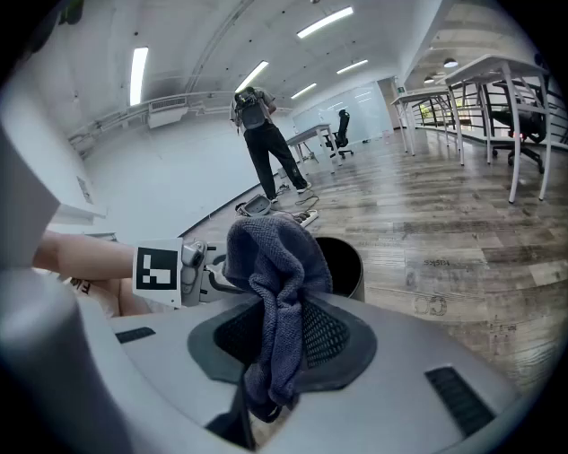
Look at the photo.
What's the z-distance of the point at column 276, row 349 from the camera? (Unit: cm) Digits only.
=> 8.7
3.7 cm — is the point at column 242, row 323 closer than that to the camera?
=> nope
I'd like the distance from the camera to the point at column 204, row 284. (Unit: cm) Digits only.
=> 17.2
